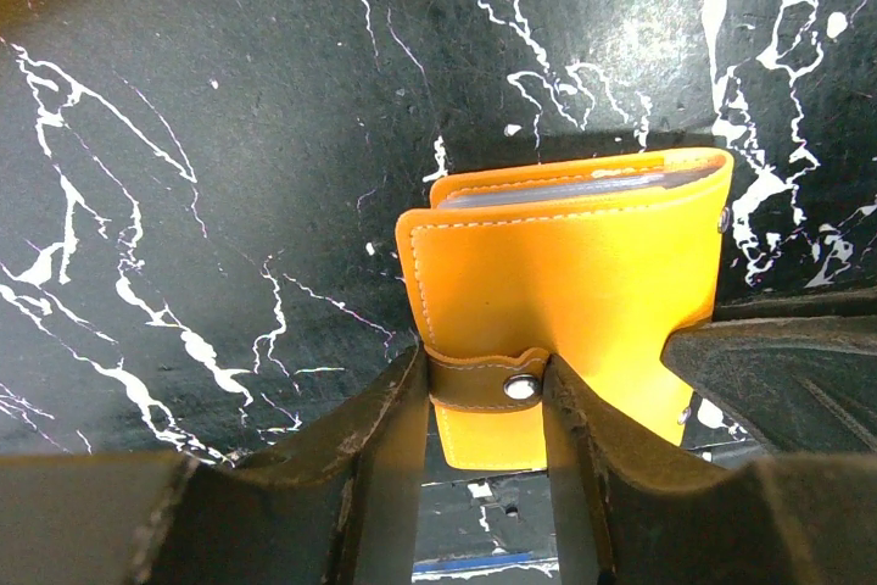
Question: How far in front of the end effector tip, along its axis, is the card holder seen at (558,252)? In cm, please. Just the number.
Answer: 0.7

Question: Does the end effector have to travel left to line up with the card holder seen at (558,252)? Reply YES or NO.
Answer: NO

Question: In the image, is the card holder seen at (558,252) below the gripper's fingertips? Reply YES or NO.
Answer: NO

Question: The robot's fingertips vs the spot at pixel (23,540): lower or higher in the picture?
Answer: higher

